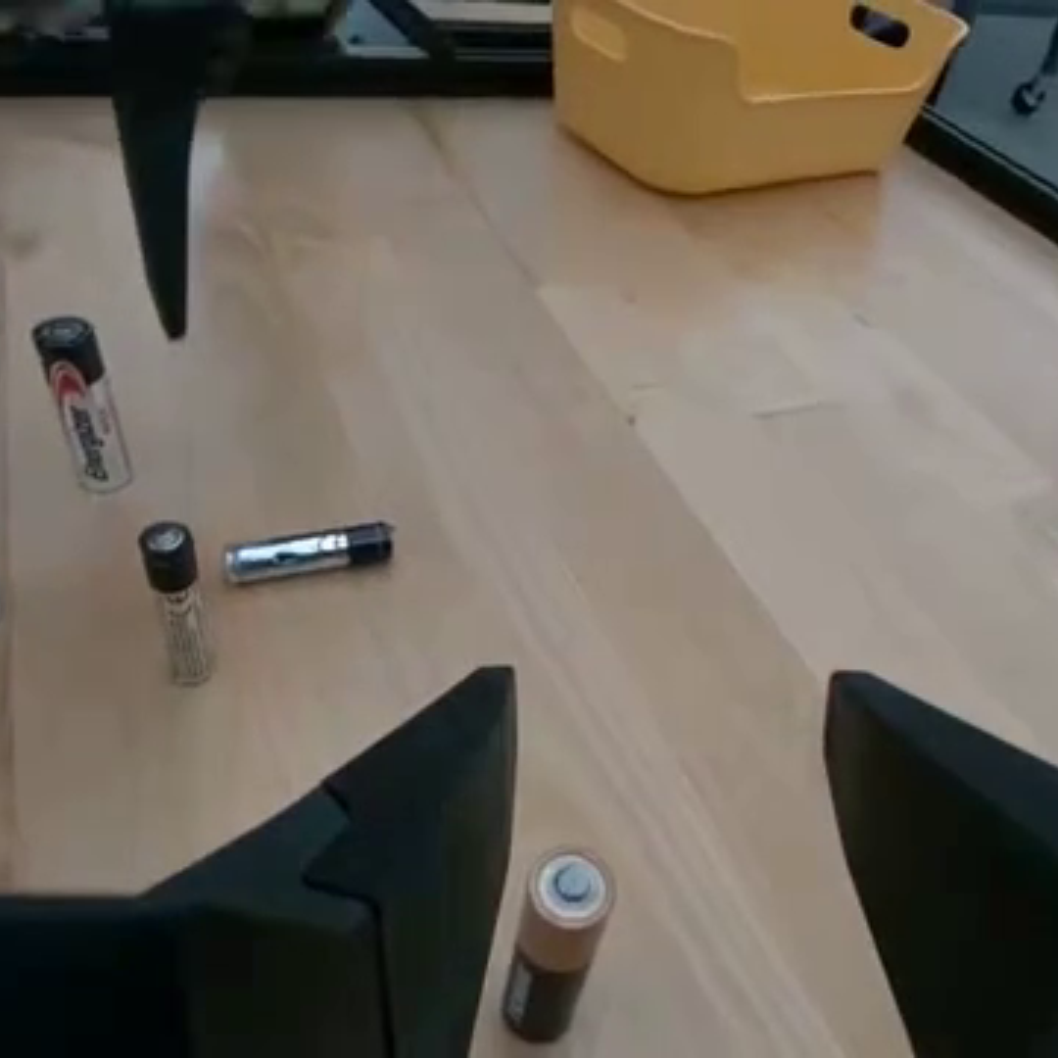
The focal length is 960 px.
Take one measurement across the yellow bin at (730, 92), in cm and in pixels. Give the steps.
Real size ≈ 19.3 cm
Edge pixels: (556, 96), (924, 96)
Apparent size = 924 − 556 = 368 px
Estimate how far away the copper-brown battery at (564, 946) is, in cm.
15.6
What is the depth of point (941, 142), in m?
0.559
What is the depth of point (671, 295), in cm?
39.7
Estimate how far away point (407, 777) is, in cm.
7.5
